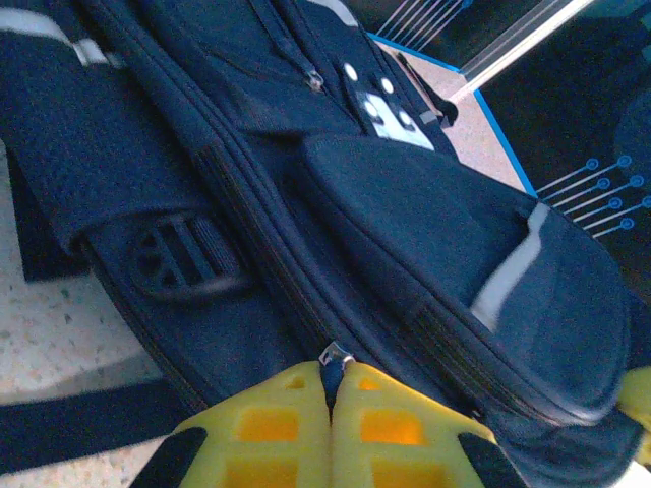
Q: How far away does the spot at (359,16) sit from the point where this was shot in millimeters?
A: 515
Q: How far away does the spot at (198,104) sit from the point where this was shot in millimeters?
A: 150
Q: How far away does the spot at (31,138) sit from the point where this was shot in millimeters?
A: 124
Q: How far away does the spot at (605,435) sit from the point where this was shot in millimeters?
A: 161
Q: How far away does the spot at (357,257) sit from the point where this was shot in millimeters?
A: 145
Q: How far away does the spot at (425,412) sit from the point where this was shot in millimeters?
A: 69
